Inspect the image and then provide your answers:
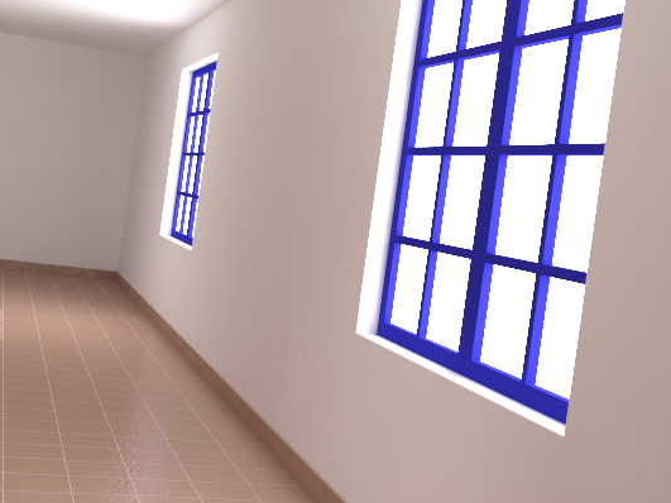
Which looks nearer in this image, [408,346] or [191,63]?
[408,346]

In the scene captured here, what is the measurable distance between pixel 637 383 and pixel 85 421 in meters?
3.59

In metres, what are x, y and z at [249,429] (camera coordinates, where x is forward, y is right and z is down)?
(5.73, -0.43, 0.90)

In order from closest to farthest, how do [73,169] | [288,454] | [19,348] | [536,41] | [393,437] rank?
[536,41], [393,437], [288,454], [19,348], [73,169]

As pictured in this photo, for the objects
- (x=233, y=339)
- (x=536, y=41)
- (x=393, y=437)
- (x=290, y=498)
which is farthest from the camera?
(x=233, y=339)

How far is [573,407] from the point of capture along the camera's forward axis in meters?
2.66

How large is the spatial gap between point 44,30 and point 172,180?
2.76 m

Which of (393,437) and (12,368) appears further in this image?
(12,368)

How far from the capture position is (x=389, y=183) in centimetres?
430

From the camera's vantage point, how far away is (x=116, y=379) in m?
6.63

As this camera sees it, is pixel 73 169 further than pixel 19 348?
Yes

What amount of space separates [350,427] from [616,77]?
202 centimetres

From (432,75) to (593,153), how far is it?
1.53 metres

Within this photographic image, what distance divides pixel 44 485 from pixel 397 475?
1.41 meters

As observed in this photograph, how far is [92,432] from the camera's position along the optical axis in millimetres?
5223

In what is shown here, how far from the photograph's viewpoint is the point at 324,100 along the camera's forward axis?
5156mm

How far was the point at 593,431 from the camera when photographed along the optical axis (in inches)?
101

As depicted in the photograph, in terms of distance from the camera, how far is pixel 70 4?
9.28m

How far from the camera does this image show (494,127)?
11.5ft

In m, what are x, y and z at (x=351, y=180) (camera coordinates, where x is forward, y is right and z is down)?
(4.60, 0.07, -0.29)

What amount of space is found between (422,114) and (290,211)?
1364 mm

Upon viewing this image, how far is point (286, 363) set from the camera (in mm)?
5243

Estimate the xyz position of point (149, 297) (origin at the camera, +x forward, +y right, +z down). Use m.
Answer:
(9.89, -1.61, 0.40)
